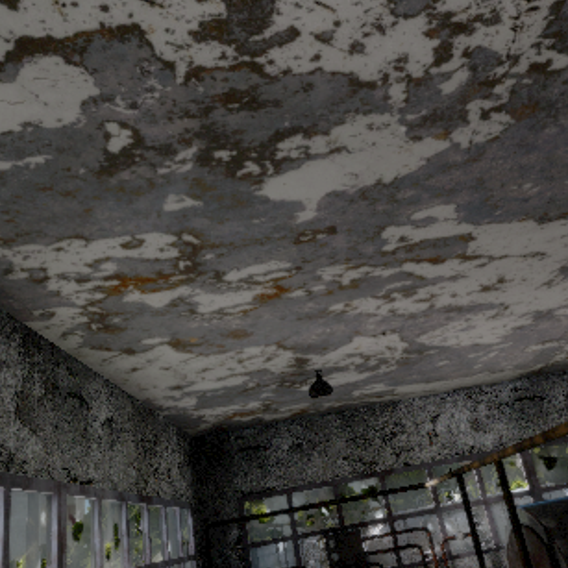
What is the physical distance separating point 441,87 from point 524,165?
175 centimetres

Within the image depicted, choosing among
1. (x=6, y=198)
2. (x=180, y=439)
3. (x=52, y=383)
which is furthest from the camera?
(x=180, y=439)

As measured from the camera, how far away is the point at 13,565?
159ft

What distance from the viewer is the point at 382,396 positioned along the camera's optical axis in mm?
15889

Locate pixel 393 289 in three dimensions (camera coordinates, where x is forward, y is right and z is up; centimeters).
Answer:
(839, 158, -8)

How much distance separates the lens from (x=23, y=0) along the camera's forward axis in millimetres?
3342

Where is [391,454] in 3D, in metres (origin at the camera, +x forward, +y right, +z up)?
(16.30, 3.01, -4.74)

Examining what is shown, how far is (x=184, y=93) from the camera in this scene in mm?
4170

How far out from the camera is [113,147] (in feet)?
15.1

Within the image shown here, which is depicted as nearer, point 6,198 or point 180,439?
point 6,198

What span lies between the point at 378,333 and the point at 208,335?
10.2 ft

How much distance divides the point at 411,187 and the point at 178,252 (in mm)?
2521

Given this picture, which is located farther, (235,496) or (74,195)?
(235,496)

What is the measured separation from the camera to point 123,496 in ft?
33.3

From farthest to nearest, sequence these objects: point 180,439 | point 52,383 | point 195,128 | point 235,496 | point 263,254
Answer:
point 235,496 → point 180,439 → point 52,383 → point 263,254 → point 195,128

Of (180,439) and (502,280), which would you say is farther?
(180,439)

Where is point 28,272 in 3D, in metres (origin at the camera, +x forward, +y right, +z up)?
(6.28, -2.62, 0.11)

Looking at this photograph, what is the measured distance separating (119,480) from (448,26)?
873 centimetres

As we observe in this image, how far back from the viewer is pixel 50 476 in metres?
7.51

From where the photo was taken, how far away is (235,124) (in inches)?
179

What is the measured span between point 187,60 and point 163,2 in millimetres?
464

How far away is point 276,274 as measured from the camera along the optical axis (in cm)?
729

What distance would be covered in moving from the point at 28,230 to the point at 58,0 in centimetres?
263
